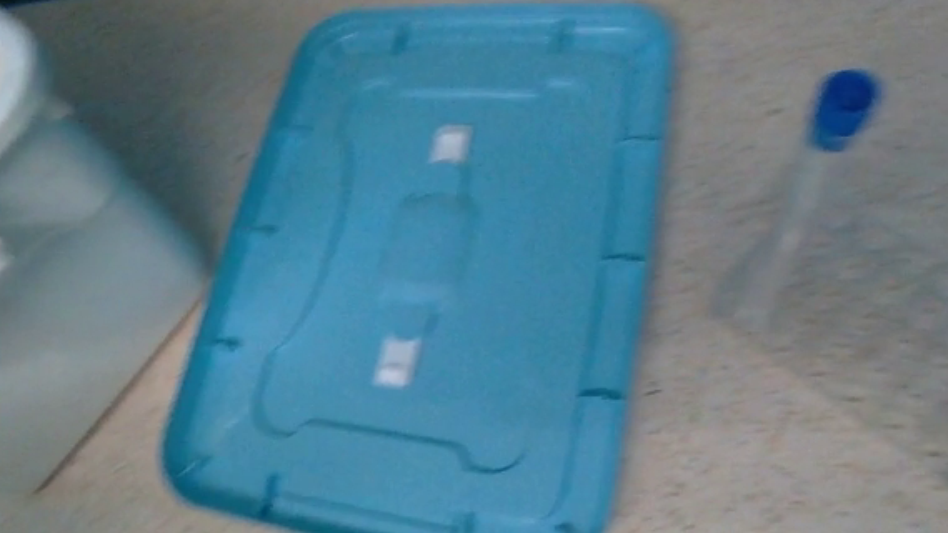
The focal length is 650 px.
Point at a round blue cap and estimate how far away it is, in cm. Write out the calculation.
Location: (847, 95)
Opposite edges: (819, 97), (866, 122)
Size in the image = √((866 - 819)² + (122 - 97)²) = 53 px
Real size ≈ 1.4 cm
Distance = focal length · real size / size in the image = 650 · 1.4 / 53 = 17.2 cm
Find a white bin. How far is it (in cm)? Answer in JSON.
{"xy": [65, 275], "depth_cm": 30.8}
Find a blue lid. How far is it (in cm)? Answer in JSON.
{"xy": [407, 382], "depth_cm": 34.9}
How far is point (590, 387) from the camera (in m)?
0.326
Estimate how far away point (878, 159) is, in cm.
33.6
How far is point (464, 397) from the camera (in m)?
0.339
